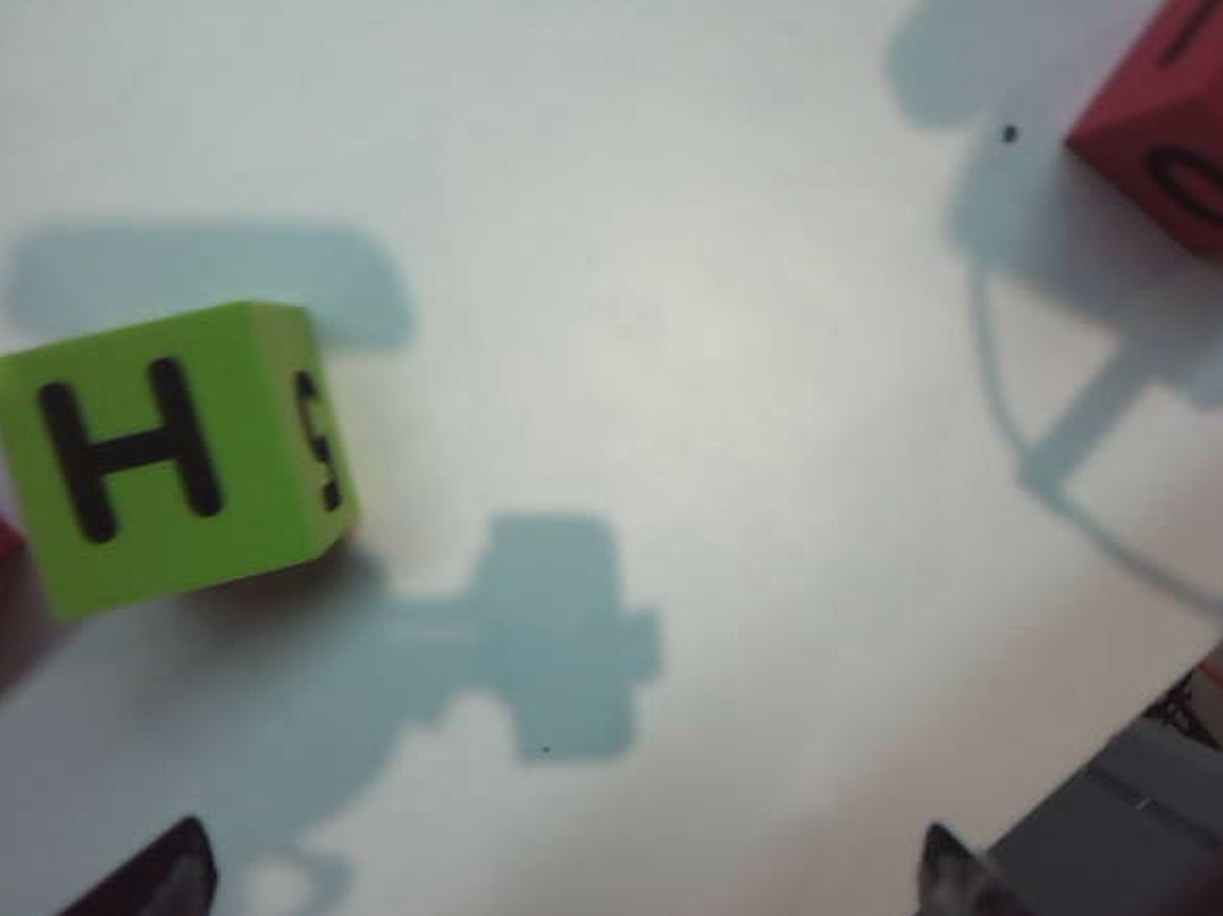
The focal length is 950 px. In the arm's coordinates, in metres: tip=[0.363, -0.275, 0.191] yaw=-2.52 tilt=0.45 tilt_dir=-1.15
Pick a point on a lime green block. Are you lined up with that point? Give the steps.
Lime green block: at (177, 459)
Spot straight below the gripper: (562, 586)
Gap right in the image ≈ -0.073 m
Gap up in the image ≈ 0.034 m
Image right, in the arm's axes = (cos(yaw), sin(yaw)) = (cos(-2.52), sin(-2.52)) = (-0.813, -0.582)
Image up, in the arm's axes = (-sin(yaw), cos(yaw)) = (0.582, -0.813)
Move = gap right · image right + gap up · image up = -0.073 · (-0.813, -0.582) + 0.034 · (0.582, -0.813) = (0.079, 0.015) m
New position = tip + move = (0.363, -0.275) + (0.079, 0.015) = (0.442, -0.260) m
Distance to move = √(0.079² + 0.015²) = 0.080 m
Lined up (within 0.02 m)? 0.080 ≥ 0.02, so no
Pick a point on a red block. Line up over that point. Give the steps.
Red block: at (1198, 122)
Spot straight below the gripper: (562, 586)
Gap right in the image ≈ 0.133 m
Gap up in the image ≈ 0.110 m
Image right, in the arm's axes = (cos(yaw), sin(yaw)) = (cos(-2.52), sin(-2.52)) = (-0.813, -0.582)
Image up, in the arm's axes = (-sin(yaw), cos(yaw)) = (0.582, -0.813)
Move = gap right · image right + gap up · image up = 0.133 · (-0.813, -0.582) + 0.110 · (0.582, -0.813) = (-0.044, -0.167) m
New position = tip + move = (0.363, -0.275) + (-0.044, -0.167) = (0.319, -0.442) m
Distance to move = √((-0.044)² + (-0.167)²) = 0.173 m
Lined up before the move (within 0.02 m)? 0.173 ≥ 0.02, so no
